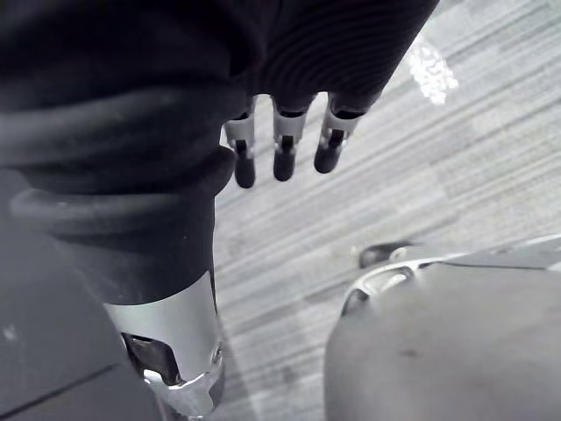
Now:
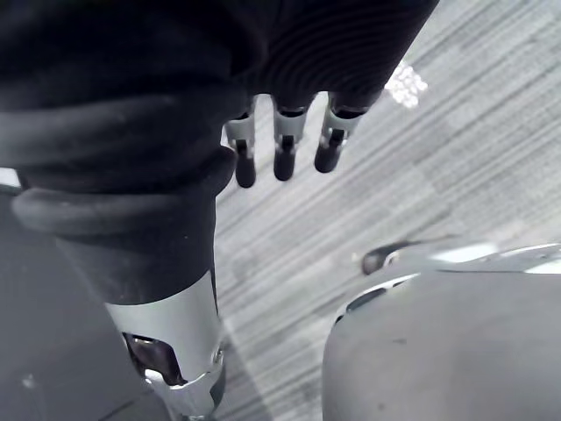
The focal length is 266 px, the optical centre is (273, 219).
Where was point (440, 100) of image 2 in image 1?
[468, 101]
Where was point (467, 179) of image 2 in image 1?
[481, 188]
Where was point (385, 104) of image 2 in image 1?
[411, 97]
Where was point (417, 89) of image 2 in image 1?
[447, 86]
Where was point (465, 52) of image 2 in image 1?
[504, 54]
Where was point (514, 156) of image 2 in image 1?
[531, 172]
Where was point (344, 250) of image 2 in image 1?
[344, 242]
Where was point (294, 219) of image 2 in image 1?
[297, 204]
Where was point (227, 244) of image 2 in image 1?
[225, 220]
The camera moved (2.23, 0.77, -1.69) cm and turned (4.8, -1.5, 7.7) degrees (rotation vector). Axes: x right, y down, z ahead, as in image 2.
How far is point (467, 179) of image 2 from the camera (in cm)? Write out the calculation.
Match in image 1: (481, 188)
Lens distortion: small
Corrected for the turn = (481, 188) rotated by (-4.8, 1.5, -7.7) degrees = (485, 182)
Disparity in x = 485 - 467 = 18 px
Pixels from centre = 485 - 273 = 212 px
Depth = (focal length * move right - pixels from centre * move ahead) / disparity = (266 * 2.23 - 212 * (-1.69)) / 18 = (593.18 - (-358.28)) / 18 = 951.46 / 18 = 52.9 cm
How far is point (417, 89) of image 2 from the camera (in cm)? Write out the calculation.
Match in image 1: (447, 86)
Lens distortion: small
Corrected for the turn = (447, 86) rotated by (-4.8, 1.5, -7.7) degrees = (432, 89)
Disparity in x = 432 - 417 = 15 px
Pixels from centre = 432 - 273 = 159 px
Depth = (focal length * move right - pixels from centre * move ahead) / disparity = (266 * 2.23 - 159 * (-1.69)) / 15 = (593.18 - (-268.71)) / 15 = 861.89 / 15 = 57.5 cm
